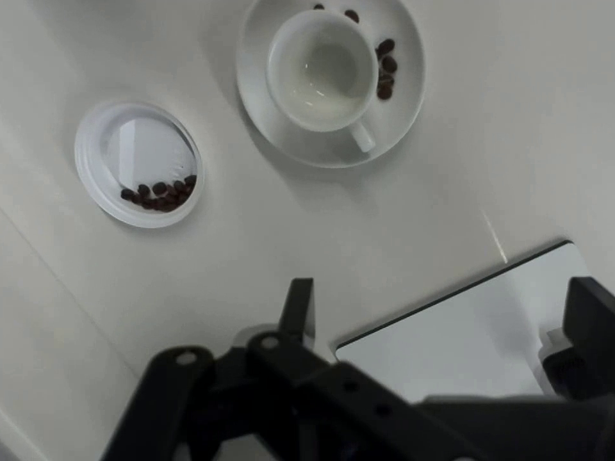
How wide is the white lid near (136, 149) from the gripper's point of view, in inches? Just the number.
3.6

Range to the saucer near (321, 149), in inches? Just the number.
12.1

